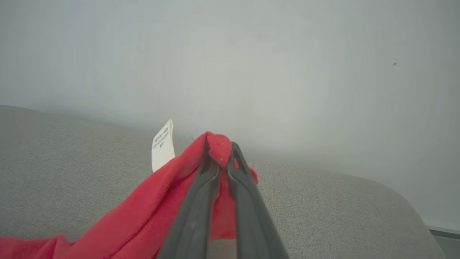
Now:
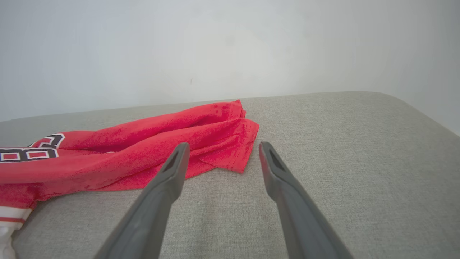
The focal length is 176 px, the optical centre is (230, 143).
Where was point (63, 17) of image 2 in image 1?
[88, 16]
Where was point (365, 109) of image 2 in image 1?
[399, 222]
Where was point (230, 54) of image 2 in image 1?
[261, 98]
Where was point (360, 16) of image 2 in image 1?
[416, 95]
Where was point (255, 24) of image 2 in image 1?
[297, 76]
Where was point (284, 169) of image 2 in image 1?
on the gripper
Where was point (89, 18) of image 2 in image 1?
[117, 25]
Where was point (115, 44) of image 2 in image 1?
[140, 58]
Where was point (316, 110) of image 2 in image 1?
[346, 210]
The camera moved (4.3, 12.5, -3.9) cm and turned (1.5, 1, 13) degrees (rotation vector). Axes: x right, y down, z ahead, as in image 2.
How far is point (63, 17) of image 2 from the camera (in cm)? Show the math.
In image 1: (88, 16)
Lens distortion: too large to triangulate
Estimated depth ~ 42.2 cm
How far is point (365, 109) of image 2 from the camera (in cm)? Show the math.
In image 1: (399, 222)
Lens distortion: too large to triangulate
Estimated depth ~ 29.7 cm
